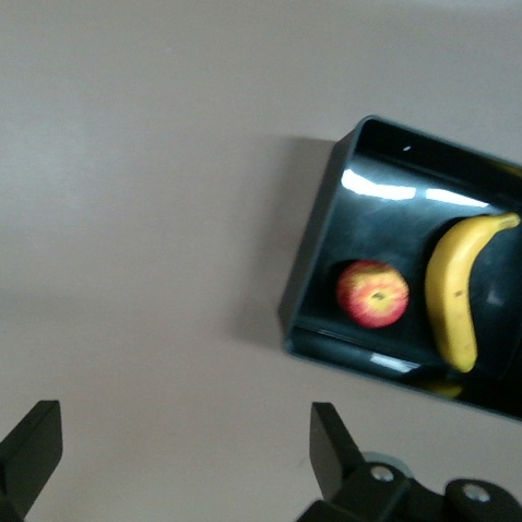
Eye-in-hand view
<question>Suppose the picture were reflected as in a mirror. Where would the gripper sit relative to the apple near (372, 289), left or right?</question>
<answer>right</answer>
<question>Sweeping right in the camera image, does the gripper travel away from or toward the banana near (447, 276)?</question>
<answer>toward</answer>
